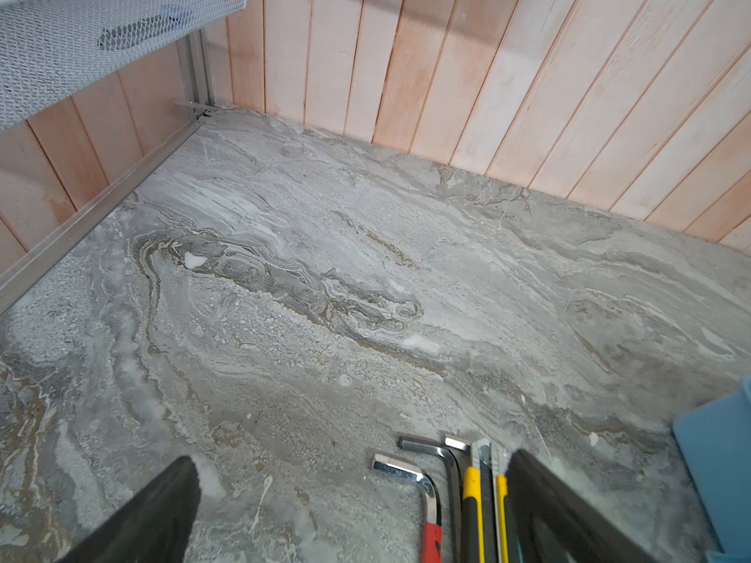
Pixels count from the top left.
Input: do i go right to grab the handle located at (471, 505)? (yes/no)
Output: Yes.
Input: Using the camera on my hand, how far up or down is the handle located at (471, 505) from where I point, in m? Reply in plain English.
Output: To bring the jaws onto the handle located at (471, 505) vertically in the wrist view, the gripper should travel 0.121 meters down.
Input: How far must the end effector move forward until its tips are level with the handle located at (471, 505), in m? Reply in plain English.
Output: Depth-wise, along the approach, the handle located at (471, 505) lies in front of the fingers by 0.062 meters.
